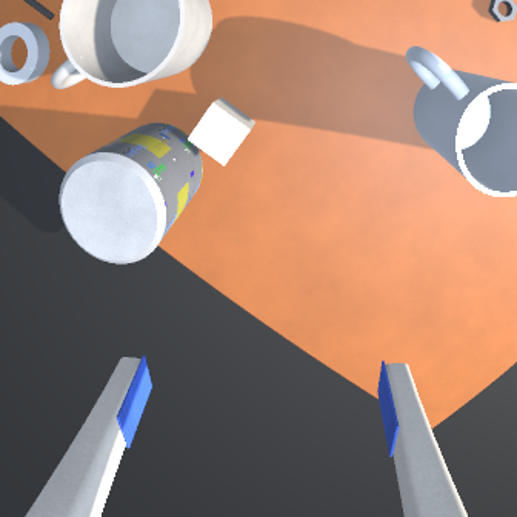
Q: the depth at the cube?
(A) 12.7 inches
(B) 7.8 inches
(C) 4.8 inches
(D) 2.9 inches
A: (A)
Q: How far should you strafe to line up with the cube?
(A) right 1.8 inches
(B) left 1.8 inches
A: (B)
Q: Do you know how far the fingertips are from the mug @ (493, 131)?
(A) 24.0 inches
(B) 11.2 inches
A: (B)
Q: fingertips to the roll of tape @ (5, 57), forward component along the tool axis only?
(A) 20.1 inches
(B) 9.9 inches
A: (B)
